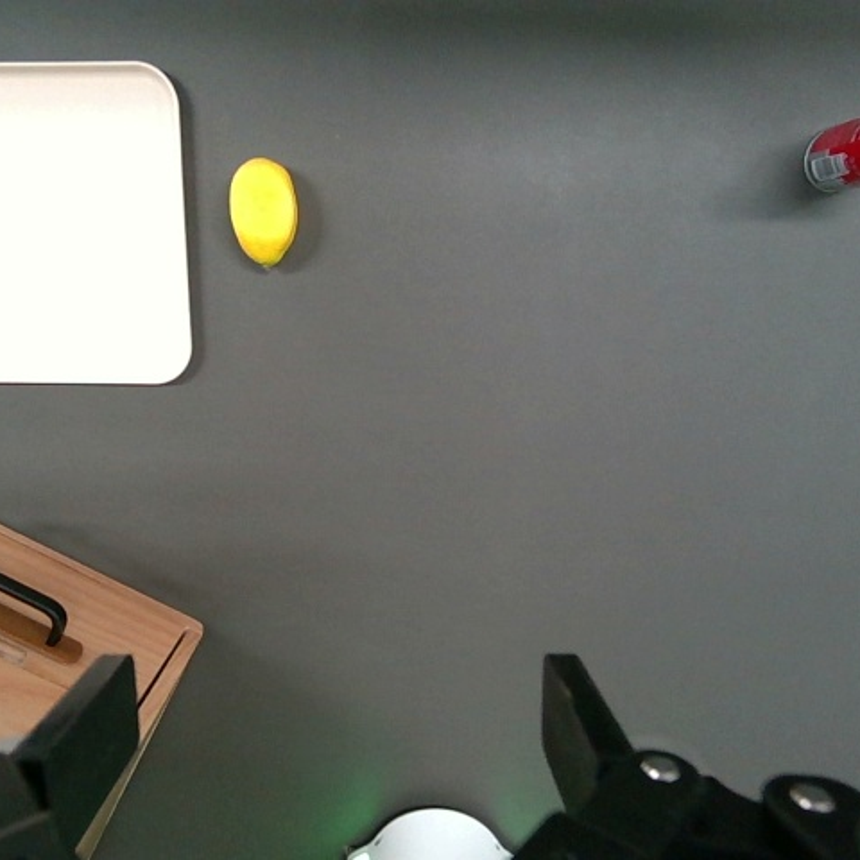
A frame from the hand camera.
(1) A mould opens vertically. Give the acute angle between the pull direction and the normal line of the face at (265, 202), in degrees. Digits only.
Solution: 7
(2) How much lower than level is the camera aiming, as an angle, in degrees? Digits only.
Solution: 77
